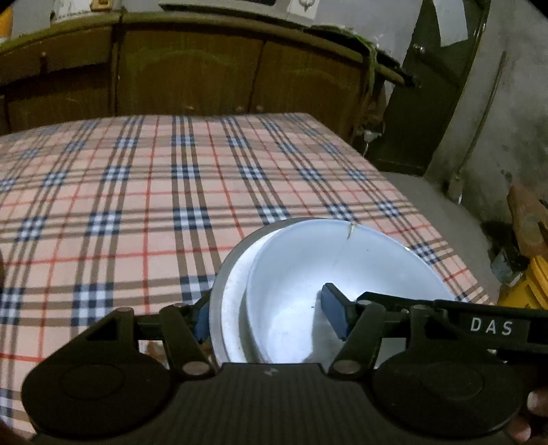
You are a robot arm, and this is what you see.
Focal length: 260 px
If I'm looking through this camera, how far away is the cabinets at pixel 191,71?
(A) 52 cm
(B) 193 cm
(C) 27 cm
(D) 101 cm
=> A
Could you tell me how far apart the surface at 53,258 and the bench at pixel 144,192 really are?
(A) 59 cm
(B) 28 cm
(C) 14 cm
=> C
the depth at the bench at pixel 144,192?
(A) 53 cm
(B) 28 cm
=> B
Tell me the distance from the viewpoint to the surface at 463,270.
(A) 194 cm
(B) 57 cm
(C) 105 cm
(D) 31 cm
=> D
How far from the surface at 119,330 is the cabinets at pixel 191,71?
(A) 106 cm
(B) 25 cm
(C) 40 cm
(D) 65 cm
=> D
